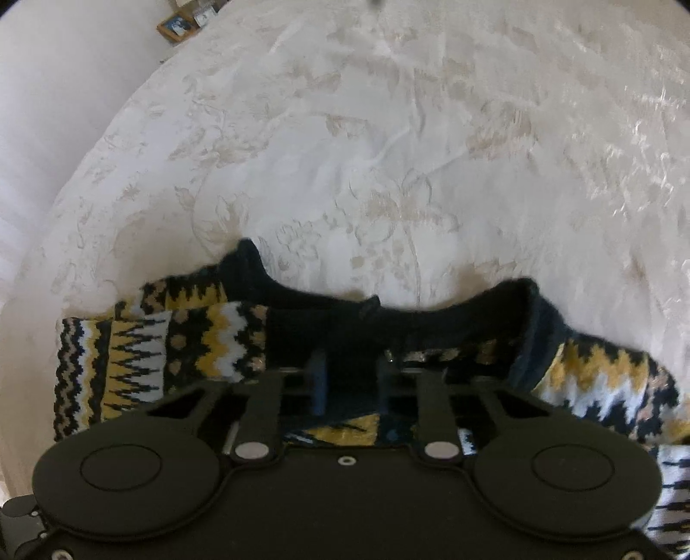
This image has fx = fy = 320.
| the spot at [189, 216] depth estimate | 23.6 cm |
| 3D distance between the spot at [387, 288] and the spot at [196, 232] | 15.5 cm |
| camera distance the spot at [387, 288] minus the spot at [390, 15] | -14.1 cm |
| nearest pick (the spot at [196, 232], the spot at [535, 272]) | The spot at [535, 272] |
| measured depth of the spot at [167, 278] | 20.2 cm |
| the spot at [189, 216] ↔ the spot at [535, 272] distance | 24.8 cm |
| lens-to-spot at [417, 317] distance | 14.7 cm |
